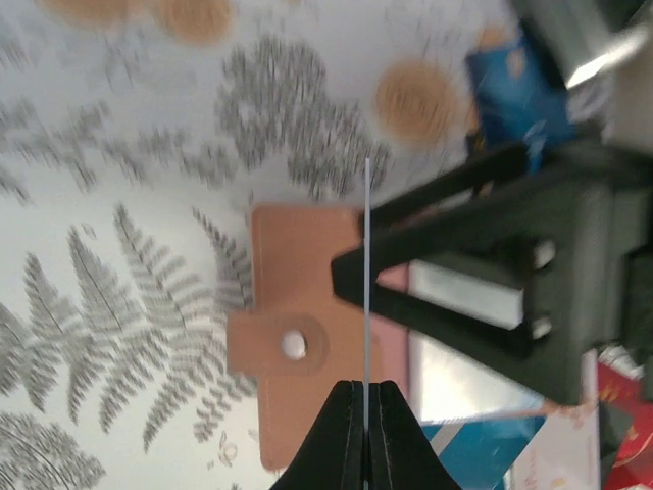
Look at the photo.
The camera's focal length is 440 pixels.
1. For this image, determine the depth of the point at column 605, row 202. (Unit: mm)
It's 101 mm away.
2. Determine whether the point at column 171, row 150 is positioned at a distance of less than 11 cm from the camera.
Nope
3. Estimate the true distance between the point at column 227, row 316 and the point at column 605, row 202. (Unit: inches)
About 6.0 in.
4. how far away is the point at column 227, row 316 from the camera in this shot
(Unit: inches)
Its depth is about 7.7 in.
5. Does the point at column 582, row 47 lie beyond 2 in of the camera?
Yep
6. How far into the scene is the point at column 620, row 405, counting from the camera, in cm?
It's about 24.0 cm away.
